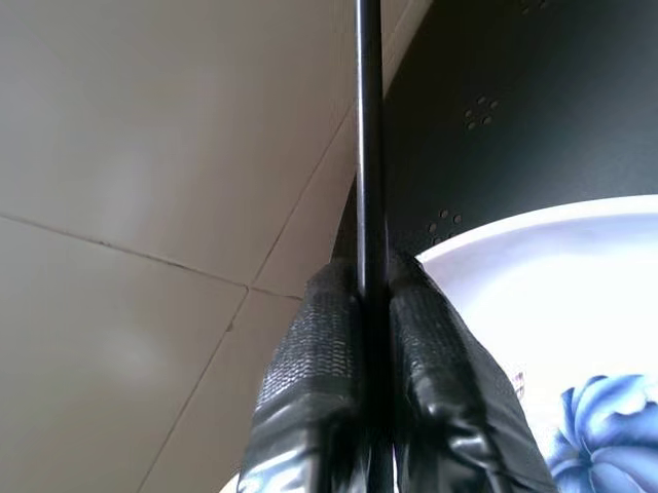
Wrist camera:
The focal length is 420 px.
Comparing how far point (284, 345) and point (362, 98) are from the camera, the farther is point (362, 98).
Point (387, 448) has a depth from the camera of 7.0 centimetres.
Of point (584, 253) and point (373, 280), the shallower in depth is point (373, 280).
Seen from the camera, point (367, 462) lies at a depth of 6.2 centimetres.
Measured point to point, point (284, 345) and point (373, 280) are 2.2 centimetres apart.
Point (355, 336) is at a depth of 6.5 centimetres.
